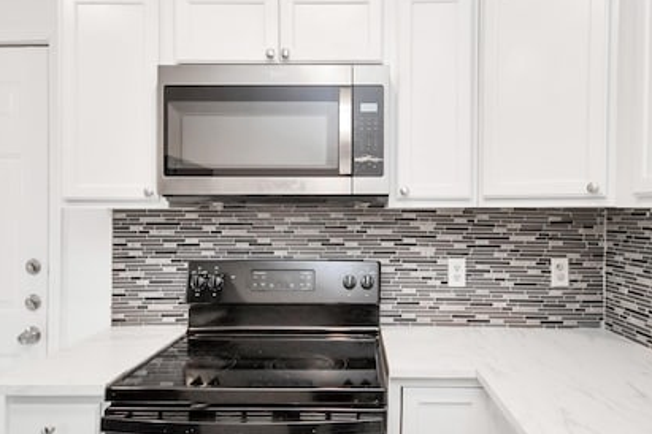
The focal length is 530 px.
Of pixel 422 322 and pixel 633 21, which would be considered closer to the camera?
pixel 633 21

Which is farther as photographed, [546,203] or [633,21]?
[546,203]

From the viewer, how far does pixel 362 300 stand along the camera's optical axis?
203 cm

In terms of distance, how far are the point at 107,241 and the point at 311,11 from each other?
122 cm

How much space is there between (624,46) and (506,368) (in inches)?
38.4

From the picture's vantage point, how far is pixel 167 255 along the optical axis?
2123mm

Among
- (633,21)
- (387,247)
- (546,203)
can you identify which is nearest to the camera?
(633,21)

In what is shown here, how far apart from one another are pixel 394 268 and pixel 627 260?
84 cm

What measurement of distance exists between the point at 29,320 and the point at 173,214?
0.79 m

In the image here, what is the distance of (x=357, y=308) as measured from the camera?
205cm

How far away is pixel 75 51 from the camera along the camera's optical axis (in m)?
1.80

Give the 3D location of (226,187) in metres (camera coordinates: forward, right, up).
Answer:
(1.73, -0.33, 0.10)

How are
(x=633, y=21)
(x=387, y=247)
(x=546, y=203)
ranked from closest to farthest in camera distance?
(x=633, y=21) → (x=546, y=203) → (x=387, y=247)

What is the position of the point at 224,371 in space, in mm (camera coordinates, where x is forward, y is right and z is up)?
(1627, -309, -470)

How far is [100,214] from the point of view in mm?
2150

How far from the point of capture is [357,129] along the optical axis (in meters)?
1.71

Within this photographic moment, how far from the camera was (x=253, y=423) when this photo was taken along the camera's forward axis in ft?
4.58

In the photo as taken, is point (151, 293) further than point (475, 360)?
Yes

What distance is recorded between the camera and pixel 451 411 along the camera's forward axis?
1.54 m

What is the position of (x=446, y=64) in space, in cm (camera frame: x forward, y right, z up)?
(177, 41, 52)

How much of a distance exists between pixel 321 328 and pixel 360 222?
17.2 inches

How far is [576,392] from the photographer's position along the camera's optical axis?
1338 millimetres

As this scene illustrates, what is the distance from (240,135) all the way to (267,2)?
0.47 meters
